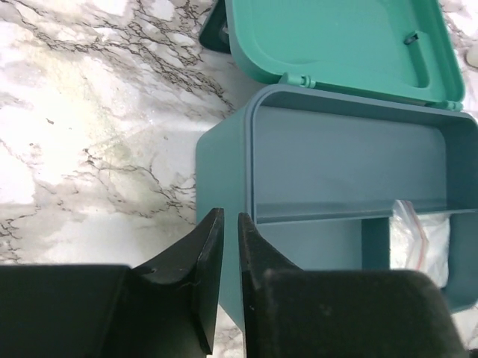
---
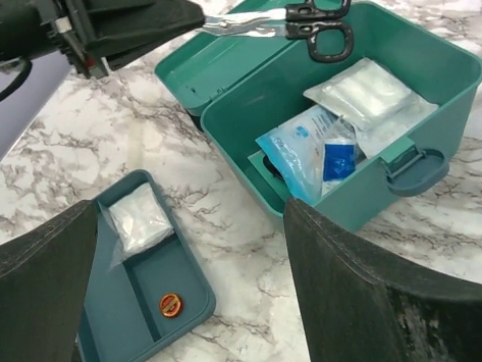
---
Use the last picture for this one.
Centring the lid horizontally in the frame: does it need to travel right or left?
right

